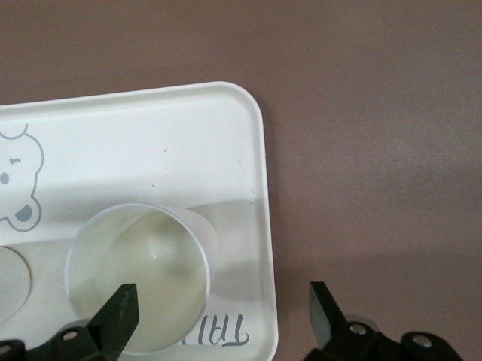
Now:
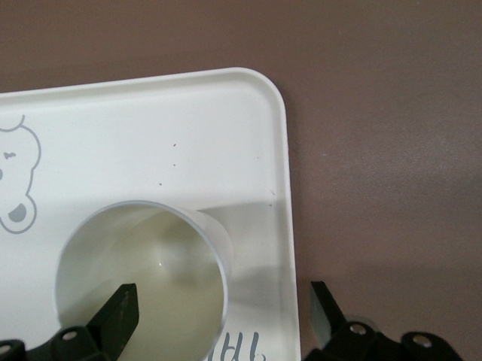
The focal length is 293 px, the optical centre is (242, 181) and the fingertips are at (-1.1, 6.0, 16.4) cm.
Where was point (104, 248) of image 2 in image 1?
[105, 245]
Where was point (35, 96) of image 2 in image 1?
[37, 107]
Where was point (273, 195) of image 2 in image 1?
[253, 193]
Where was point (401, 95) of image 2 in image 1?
[365, 105]
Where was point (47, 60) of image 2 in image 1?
[46, 74]
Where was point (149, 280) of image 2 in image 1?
[145, 271]
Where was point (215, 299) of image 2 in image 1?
[201, 286]
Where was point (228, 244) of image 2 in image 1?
[214, 238]
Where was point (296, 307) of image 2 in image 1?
[273, 293]
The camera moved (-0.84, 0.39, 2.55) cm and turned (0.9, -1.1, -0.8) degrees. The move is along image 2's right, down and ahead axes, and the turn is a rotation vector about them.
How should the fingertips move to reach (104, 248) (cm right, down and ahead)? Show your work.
Same point in image 1: (105, 245)
Lens distortion: small
Without the rotation = (105, 245) rotated by (-0.9, 1.1, 0.8) degrees = (110, 247)
Disparity in x = 110 - 104 = 6 px, too small to triangulate
Estimated depth ≈ 15.5 cm
Right of the camera = (x - centre x) · depth / focal length = (104 - 242) · 15.5 / 293 = -7.3 cm
Down from the camera = (y - centre y) · depth / focal length = (248 - 181) · 15.5 / 293 = 3.5 cm
Offset = (right, down, depth) - fingertips = (-7.3, 3.5, 15.5) - (-1.1, 6.0, 16.4) = (-6.2, -2.5, -0.9) cm
If I closed now, would that point be between the fingertips? no
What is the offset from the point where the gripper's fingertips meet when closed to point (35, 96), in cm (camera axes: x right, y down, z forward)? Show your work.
Same point in image 1: (37, 107)
Lens distortion: small
Without the rotation = (37, 107) rotated by (-0.9, 1.1, 0.8) degrees = (47, 110)
Disparity in y = 110 - 96 = 14 px
Pixels from centre = 110 - 181 = -71 px
Depth = (focal length · move down - pixels from centre · move ahead) / disparity = (293 · 0.39 - (-71) · 2.55) / 14 = (114.27 - (-181.05)) / 14 = 295.32 / 14 = 21.1 cm
Right of the camera ≈ -15.2 cm
Down from the camera ≈ -6.2 cm
Offset = (right, down, depth) - fingertips = (-15.2, -6.2, 21.1) - (-1.1, 6.0, 16.4) = (-14.1, -12.2, 4.7) cm
If I closed now, would that point be between the fingertips? no
